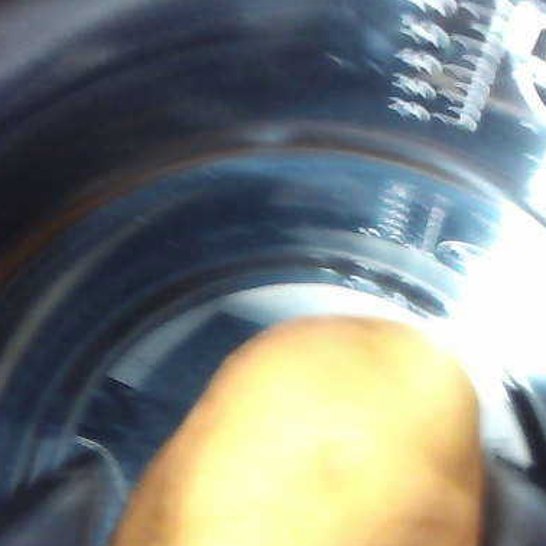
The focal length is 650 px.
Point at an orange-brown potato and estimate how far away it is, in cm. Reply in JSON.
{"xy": [309, 500], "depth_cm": 9.3}
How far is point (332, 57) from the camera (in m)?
0.12
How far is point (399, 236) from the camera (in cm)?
15.6
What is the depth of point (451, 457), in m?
0.10
